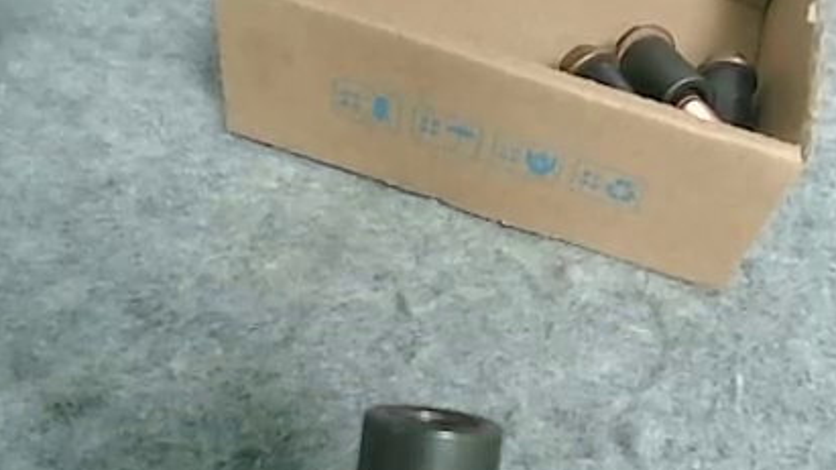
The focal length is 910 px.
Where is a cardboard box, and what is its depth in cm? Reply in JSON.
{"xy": [336, 15], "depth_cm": 22.1}
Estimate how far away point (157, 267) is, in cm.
23.6
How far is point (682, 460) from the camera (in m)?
0.23
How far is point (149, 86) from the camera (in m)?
0.27
